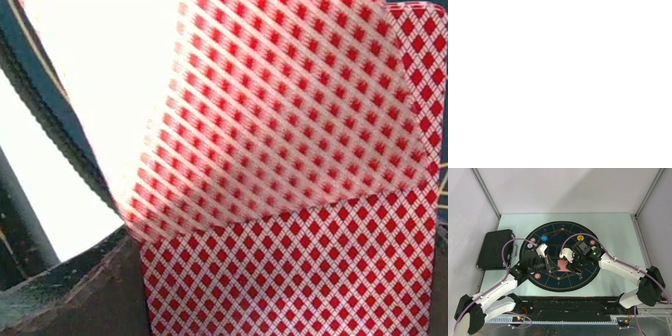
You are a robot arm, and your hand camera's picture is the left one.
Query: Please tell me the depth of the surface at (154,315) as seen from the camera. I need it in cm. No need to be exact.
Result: About 8 cm.
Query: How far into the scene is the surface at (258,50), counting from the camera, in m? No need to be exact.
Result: 0.09 m or so.
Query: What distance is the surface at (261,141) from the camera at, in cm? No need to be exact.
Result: The camera is 10 cm from the surface at (261,141).
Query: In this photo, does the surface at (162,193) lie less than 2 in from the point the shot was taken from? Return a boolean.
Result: false
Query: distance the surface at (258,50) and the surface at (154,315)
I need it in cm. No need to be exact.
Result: approx 5 cm
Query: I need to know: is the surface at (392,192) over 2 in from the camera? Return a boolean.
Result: true
